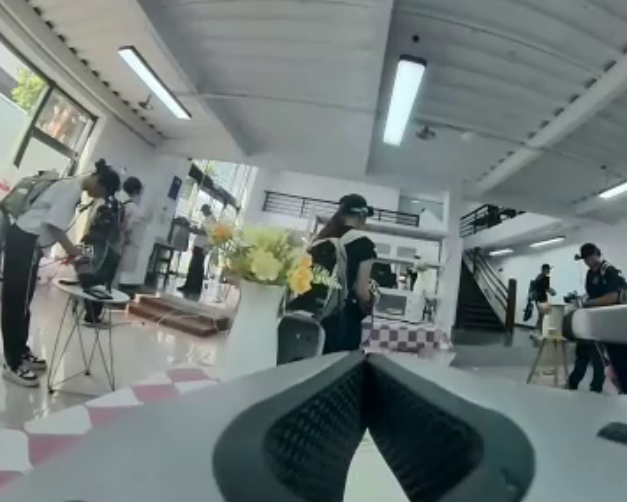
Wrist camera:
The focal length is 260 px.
> From where this photo was taken, how far away is point (444, 50)?
approx. 159cm
> Distance from camera to point (238, 120): does it exceed 100cm? Answer yes or no.
yes
> What's the camera depth reading for point (490, 171)?
approx. 328cm
> Depth to point (238, 208), please.
approx. 532cm
> How far is point (238, 120) located from point (293, 203)?
approx. 187cm
> Quick one: point (293, 203) or point (432, 127), which is farther out from the camera?
point (293, 203)
> What distance separates point (180, 141) from the camera?
approx. 433cm
> Estimate how far point (180, 141) lies from point (490, 171) in the physical scene.
approx. 515cm
